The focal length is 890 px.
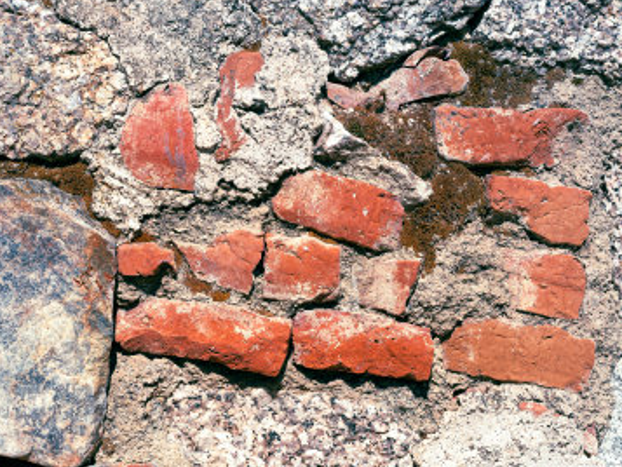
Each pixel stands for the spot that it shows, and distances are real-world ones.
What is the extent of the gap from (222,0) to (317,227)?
1.15 ft

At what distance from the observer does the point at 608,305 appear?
1365 mm

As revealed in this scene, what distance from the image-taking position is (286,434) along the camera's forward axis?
1.28 meters

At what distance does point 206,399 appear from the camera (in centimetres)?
128

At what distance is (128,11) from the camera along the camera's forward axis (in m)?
1.26

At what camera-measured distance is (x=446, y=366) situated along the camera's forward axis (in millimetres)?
1341

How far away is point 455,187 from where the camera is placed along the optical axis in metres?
1.33

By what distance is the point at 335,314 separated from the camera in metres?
1.30

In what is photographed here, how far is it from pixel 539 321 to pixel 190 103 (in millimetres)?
606

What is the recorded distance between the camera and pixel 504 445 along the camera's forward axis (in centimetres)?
131

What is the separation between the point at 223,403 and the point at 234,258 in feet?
0.70

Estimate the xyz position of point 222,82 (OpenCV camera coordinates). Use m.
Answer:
(-0.13, -0.22, 1.28)

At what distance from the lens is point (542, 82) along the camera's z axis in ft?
4.39

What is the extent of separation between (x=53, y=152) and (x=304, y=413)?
0.52 metres

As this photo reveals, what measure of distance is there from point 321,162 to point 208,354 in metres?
0.32

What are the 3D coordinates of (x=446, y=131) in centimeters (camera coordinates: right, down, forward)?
(20, -15, 132)

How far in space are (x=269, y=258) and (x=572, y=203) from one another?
1.49 feet

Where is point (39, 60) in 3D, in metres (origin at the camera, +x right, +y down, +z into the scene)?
(-0.38, -0.24, 1.24)
